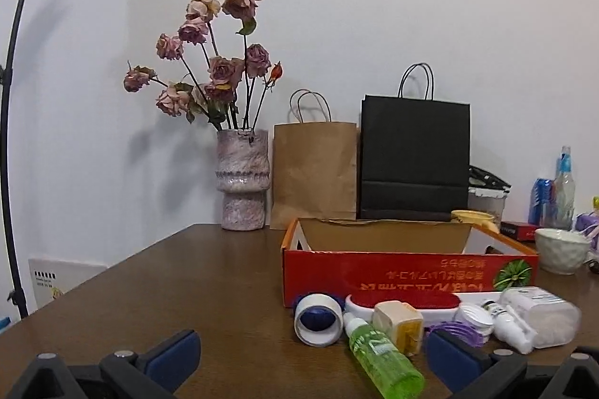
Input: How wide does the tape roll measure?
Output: 4.6 cm
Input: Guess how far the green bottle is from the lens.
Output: 23.3 cm
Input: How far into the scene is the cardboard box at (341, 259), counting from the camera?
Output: 39.7 cm
